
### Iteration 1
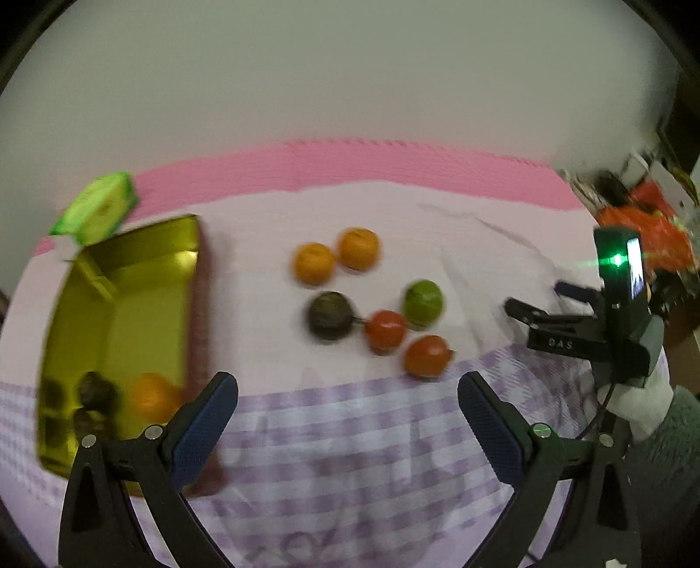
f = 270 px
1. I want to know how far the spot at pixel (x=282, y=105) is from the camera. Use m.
0.338m

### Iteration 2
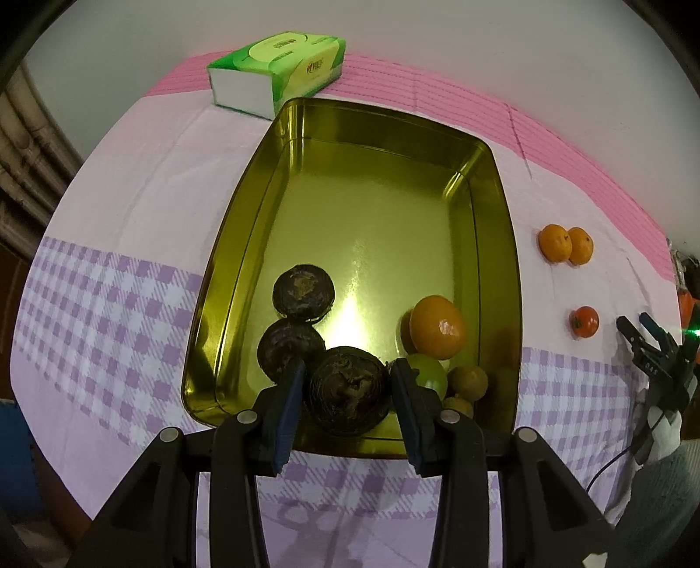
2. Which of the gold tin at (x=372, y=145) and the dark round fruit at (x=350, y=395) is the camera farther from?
The gold tin
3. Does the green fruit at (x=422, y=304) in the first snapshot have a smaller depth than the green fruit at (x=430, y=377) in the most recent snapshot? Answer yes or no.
No
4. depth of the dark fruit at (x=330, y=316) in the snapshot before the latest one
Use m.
0.200m

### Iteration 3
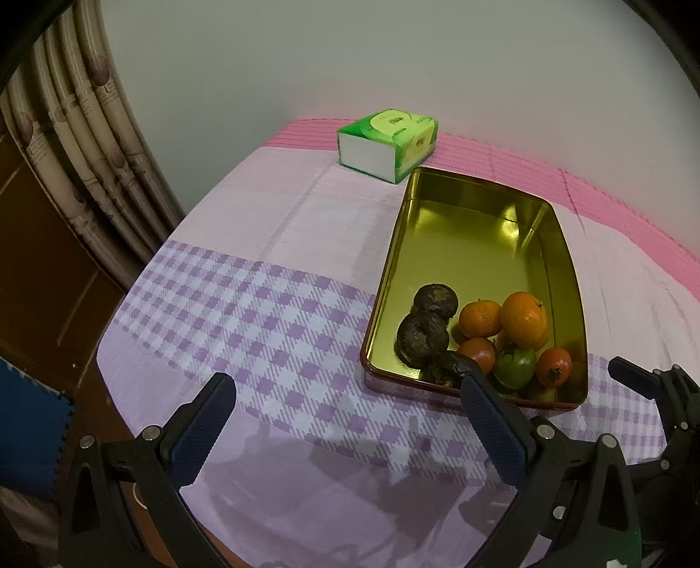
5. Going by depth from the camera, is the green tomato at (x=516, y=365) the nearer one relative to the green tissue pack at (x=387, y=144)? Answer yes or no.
Yes
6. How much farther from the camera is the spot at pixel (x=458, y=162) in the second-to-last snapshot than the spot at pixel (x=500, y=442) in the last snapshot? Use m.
0.145m
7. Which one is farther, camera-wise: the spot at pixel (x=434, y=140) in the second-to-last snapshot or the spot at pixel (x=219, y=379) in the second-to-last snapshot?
The spot at pixel (x=434, y=140) in the second-to-last snapshot
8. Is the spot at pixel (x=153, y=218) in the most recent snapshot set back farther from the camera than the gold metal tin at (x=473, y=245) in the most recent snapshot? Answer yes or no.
Yes
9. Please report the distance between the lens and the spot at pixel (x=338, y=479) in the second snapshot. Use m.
0.143m
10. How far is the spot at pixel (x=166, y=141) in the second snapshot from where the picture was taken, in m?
0.205m
